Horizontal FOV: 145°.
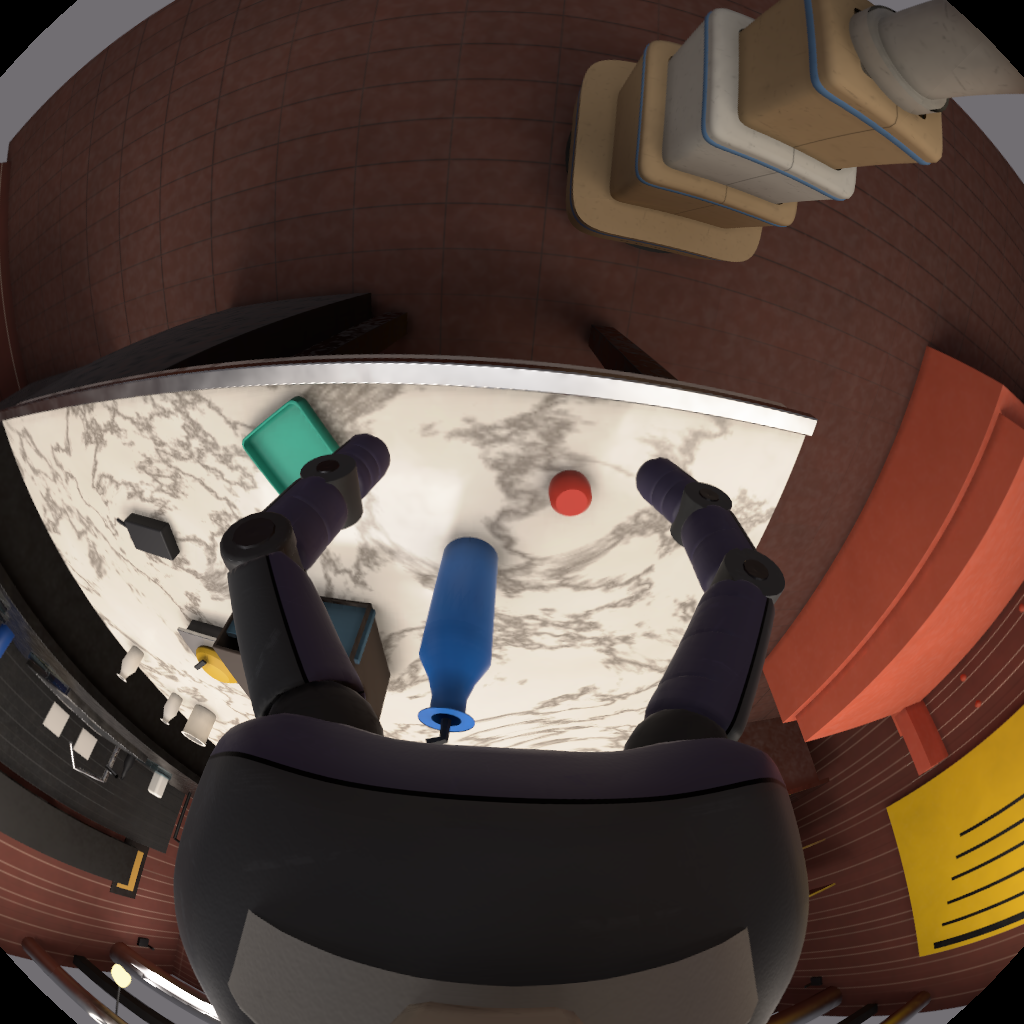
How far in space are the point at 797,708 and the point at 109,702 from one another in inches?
135.18

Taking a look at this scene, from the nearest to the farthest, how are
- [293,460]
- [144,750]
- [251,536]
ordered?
[251,536]
[293,460]
[144,750]

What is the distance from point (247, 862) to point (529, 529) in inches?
15.19

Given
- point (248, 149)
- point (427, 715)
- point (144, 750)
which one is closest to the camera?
point (427, 715)

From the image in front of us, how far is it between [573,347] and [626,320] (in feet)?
0.602

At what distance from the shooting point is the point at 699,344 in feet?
3.624

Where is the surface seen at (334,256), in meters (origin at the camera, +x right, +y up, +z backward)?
(-0.536, 0.772, -0.972)

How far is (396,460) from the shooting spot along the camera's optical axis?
364mm

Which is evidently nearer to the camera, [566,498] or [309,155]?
[566,498]

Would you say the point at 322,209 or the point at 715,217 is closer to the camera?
the point at 715,217

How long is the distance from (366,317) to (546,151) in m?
0.715

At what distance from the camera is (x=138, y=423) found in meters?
0.335

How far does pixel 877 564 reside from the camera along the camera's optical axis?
129.7 centimetres

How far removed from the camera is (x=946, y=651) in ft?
3.900

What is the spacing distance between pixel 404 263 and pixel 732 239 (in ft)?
2.965

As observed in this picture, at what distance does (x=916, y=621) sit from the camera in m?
1.043

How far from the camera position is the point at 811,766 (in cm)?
221.1

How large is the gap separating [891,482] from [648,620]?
67.40 inches

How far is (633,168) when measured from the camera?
52.6 centimetres

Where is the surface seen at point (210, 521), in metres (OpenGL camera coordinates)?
(-0.383, -0.012, -0.416)

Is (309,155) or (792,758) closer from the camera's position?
(309,155)

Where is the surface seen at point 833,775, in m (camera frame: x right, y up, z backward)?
(2.833, -2.322, -2.215)

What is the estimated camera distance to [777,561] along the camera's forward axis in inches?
63.47
